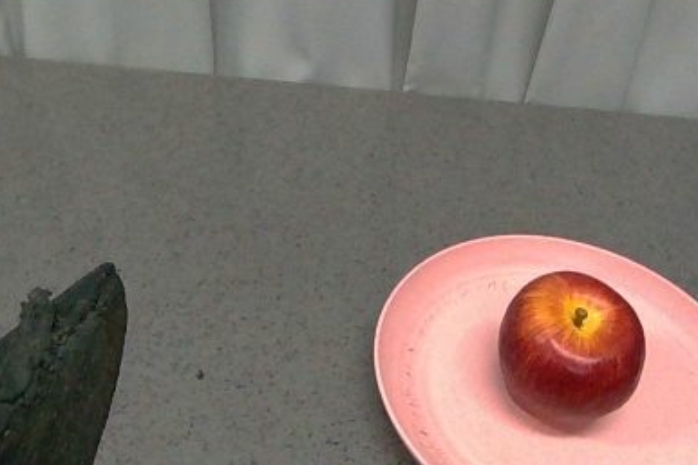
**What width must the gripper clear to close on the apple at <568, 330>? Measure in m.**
I'd put it at 0.078m.

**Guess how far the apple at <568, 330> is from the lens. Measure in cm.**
It's about 38.9cm away.

